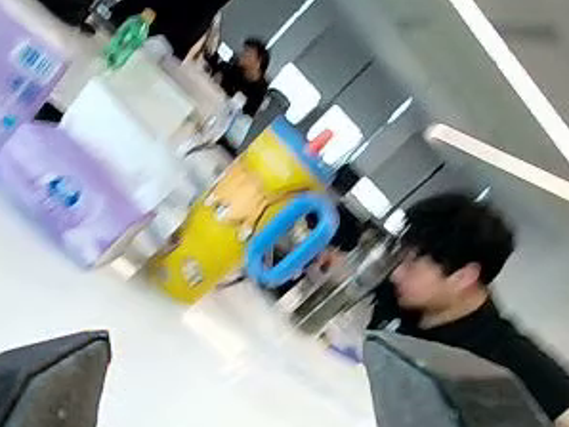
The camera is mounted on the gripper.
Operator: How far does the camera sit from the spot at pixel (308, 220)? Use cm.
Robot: ~56.0 centimetres
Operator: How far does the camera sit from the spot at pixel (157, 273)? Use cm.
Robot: ~57.6 centimetres
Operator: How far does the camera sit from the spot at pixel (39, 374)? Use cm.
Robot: ~7.0 centimetres
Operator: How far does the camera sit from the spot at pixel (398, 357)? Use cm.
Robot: ~8.1 centimetres
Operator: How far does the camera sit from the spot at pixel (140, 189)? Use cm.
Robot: ~51.5 centimetres
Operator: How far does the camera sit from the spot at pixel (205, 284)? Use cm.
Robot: ~58.0 centimetres
